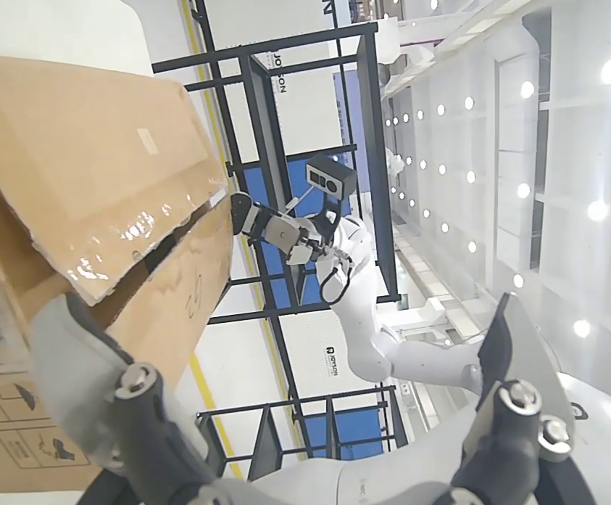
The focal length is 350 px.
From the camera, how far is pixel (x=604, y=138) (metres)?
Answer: 3.69 m or so.
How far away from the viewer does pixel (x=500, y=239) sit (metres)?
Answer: 5.44 m or so.
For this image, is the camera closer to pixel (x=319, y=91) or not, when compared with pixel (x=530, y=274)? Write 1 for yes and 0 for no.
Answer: 1
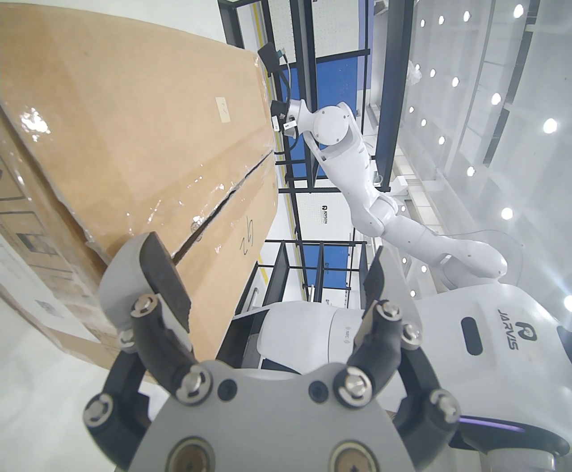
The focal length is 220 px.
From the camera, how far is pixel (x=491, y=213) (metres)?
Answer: 3.47 m or so.
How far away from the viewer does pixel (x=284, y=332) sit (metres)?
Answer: 0.55 m or so.
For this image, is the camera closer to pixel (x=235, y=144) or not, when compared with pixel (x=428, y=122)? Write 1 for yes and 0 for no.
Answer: 1
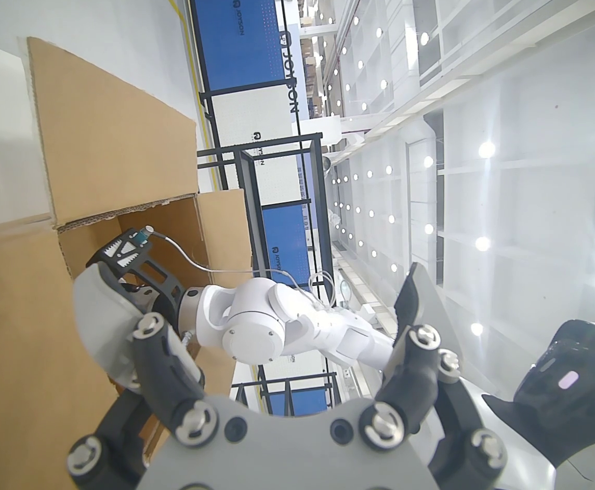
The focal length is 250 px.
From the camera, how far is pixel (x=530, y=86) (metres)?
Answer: 3.30 m or so.
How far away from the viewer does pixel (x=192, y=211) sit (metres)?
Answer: 0.44 m or so.
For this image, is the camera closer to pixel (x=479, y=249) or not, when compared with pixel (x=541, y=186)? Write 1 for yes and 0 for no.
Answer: 0
